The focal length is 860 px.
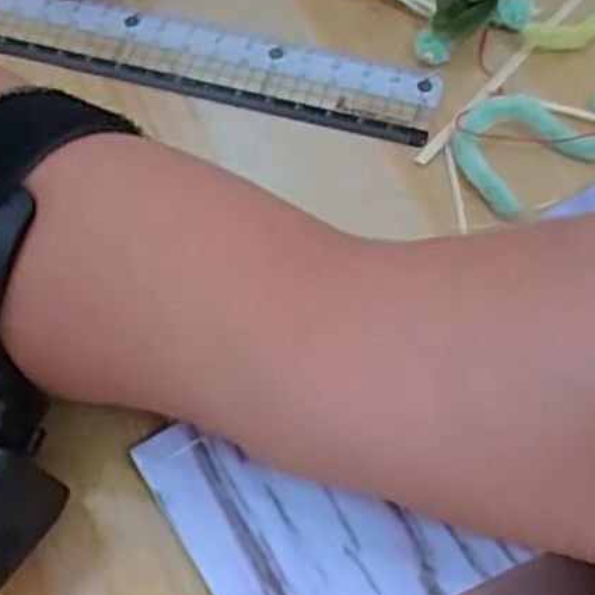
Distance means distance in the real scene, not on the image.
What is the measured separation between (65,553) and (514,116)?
0.18 m

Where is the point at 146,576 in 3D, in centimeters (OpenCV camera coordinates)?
(-3.6, 6.7, 20.6)

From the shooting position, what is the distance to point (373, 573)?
198 mm

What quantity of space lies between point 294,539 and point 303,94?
0.14 m

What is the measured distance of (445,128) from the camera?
270 mm

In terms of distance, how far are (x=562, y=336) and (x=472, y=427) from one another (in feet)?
0.08

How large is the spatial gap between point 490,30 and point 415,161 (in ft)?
0.19

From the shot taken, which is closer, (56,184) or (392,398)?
(392,398)

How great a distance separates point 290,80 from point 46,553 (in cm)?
16.1

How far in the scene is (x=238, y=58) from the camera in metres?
0.29

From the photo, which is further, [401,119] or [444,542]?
[401,119]

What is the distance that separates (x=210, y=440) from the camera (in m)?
0.21

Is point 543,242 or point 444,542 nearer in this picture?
point 543,242

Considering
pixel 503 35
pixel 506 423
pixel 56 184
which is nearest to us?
pixel 506 423

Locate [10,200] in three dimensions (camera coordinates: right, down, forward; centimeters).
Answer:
(-5.7, -1.9, 18.0)

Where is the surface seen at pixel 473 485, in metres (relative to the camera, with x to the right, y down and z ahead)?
(0.034, 0.036, 0.161)

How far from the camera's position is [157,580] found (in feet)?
0.67

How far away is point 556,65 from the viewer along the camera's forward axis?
28.7 centimetres

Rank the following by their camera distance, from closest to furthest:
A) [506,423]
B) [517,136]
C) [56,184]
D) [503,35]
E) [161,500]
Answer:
[506,423] < [56,184] < [161,500] < [517,136] < [503,35]

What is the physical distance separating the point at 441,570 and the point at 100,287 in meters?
0.10

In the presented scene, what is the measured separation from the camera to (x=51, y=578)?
21.0cm

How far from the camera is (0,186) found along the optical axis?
18.1cm

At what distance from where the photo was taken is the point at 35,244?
179 mm
